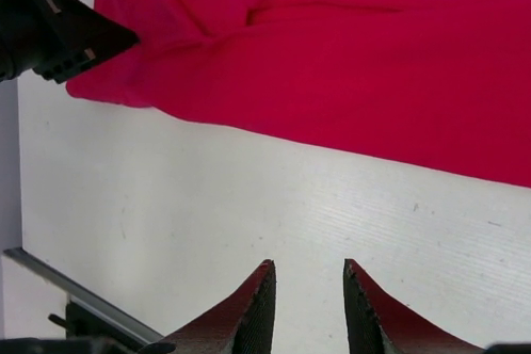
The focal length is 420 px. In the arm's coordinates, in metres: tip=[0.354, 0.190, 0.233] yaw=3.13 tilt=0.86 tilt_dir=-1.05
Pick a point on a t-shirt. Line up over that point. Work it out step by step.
T-shirt: at (489, 61)
Where the gripper would land: (452, 189)
Gap right in the image ~ 0.023 m
Gap up in the image ~ 0.096 m
Image right, in the arm's axes = (cos(yaw), sin(yaw)) = (cos(3.13), sin(3.13)) = (-1.000, 0.012)
Image up, in the arm's axes = (-sin(yaw), cos(yaw)) = (-0.012, -1.000)
Move = gap right * image right + gap up * image up = 0.023 * (-1.000, 0.012) + 0.096 * (-0.012, -1.000) = (-0.024, -0.096) m
Goal = tip + move = (0.354, 0.190) + (-0.024, -0.096) = (0.330, 0.094) m
Length of the move = sqrt((-0.024)**2 + (-0.096)**2) = 0.099 m
Lined up before moving (within 0.02 m)? 0.099 >= 0.02, so no
